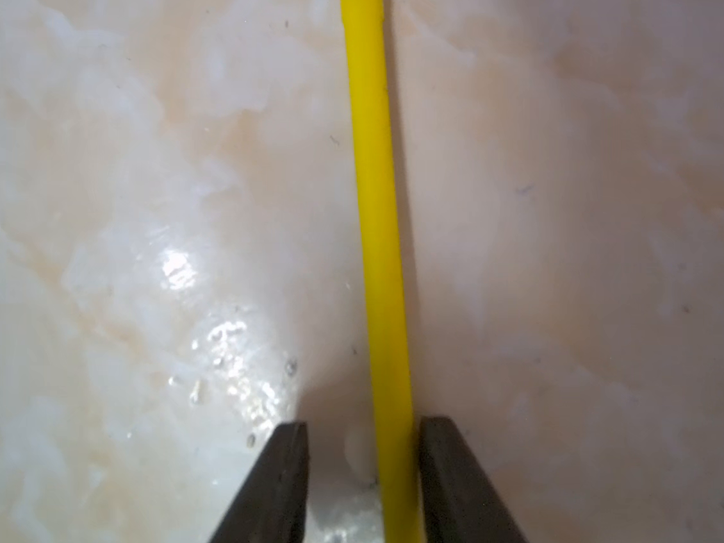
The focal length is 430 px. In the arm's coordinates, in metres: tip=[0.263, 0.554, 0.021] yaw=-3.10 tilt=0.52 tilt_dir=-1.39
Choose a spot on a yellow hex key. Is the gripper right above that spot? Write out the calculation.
Yellow hex key: pixel (369, 131)
Spot straight below the gripper: (357, 456)
Offset right in the image ≈ 0.003 m
Offset up in the image ≈ 0.067 m
Image right, in the arm's axes = (cos(yaw), sin(yaw)) = (cos(-3.10), sin(-3.10)) = (-0.999, -0.042)
Image up, in the arm's axes = (-sin(yaw), cos(yaw)) = (0.042, -0.999)
Move = offset right * image right + offset up * image up = 0.003 * (-0.999, -0.042) + 0.067 * (0.042, -0.999) = (0.000, -0.067) m
Target = tip + move = (0.263, 0.554) + (0.000, -0.067) = (0.263, 0.487) m
Length of the move = sqrt(0.000^2 + (-0.067)^2) = 0.067 m
Lined up (within 0.02 m)? 0.067 >= 0.02, so no
